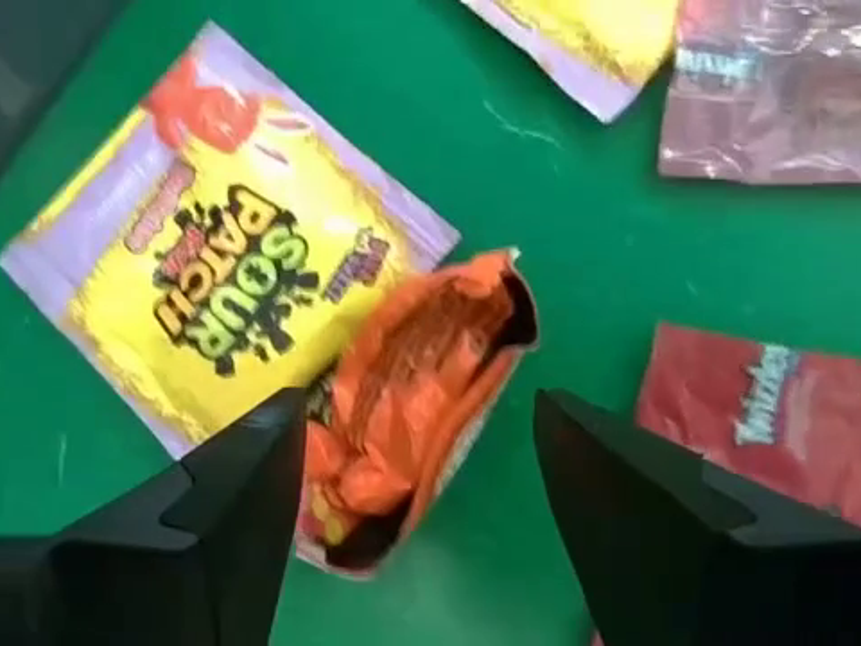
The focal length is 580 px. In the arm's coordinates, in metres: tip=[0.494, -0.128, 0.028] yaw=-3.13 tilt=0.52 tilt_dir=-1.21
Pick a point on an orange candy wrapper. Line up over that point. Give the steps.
Orange candy wrapper: pixel (409, 388)
Spot straight below the gripper: (443, 419)
Error right in the picture ≈ -0.008 m
Error up in the picture ≈ 0.007 m
Picture right, in the arm's axes = (cos(yaw), sin(yaw)) = (cos(-3.13), sin(-3.13)) = (-1.000, -0.012)
Picture up, in the arm's axes = (-sin(yaw), cos(yaw)) = (0.012, -1.000)
Move = error right · picture right + error up · picture up = -0.008 · (-1.000, -0.012) + 0.007 · (0.012, -1.000) = (0.008, -0.007) m
Goal = tip + move = (0.494, -0.128) + (0.008, -0.007) = (0.502, -0.135) m
Distance to move = √(0.008² + (-0.007)²) = 0.011 m
Lined up to begin with (within 0.02 m)? 0.011 < 0.02, so yes
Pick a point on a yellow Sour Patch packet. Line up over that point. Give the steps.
Yellow Sour Patch packet: pixel (212, 286)
Spot straight below the gripper: (443, 419)
Error right in the picture ≈ -0.054 m
Error up in the picture ≈ 0.031 m
Picture right, in the arm's axes = (cos(yaw), sin(yaw)) = (cos(-3.13), sin(-3.13)) = (-1.000, -0.012)
Picture up, in the arm's axes = (-sin(yaw), cos(yaw)) = (0.012, -1.000)
Move = error right · picture right + error up · picture up = -0.054 · (-1.000, -0.012) + 0.031 · (0.012, -1.000) = (0.054, -0.030) m
Goal = tip + move = (0.494, -0.128) + (0.054, -0.030) = (0.548, -0.158) m
Distance to move = √(0.054² + (-0.030)²) = 0.062 m
Lined up to begin with (within 0.02 m)? 0.062 ≥ 0.02, so no
